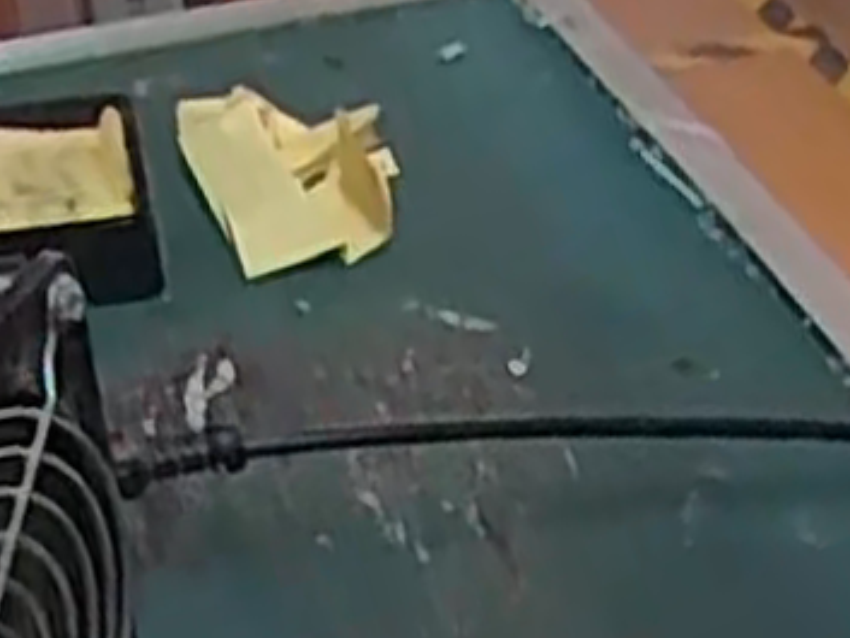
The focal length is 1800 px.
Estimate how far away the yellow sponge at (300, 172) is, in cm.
51.0
